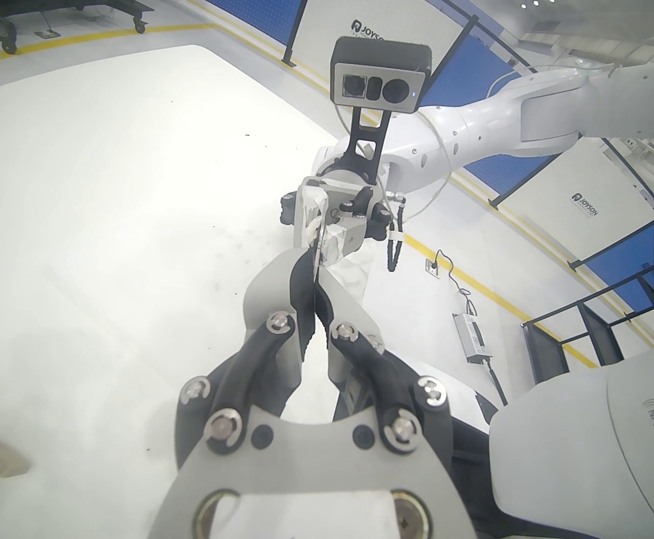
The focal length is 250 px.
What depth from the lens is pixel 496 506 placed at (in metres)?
0.547

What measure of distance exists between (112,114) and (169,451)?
446mm

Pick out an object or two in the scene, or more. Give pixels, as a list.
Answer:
- thin key (317, 254)

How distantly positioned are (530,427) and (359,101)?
46.3cm

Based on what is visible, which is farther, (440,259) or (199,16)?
(199,16)

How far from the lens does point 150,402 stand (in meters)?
0.195

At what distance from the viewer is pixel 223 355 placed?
0.241 metres

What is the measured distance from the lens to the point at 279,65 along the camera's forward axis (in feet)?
8.709

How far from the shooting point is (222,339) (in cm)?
24.8

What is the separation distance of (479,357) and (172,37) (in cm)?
342.8

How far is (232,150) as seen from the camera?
0.413m

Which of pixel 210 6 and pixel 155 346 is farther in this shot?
pixel 210 6

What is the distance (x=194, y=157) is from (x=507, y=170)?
3.428 m

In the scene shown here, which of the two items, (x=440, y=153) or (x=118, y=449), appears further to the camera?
(x=440, y=153)

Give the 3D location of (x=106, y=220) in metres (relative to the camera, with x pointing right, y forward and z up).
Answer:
(-0.232, 0.257, 0.055)

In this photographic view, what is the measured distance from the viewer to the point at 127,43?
1.647 m

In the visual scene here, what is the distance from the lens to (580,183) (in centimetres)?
244.9

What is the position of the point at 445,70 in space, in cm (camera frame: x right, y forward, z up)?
(126.3, 228.6, 197.7)
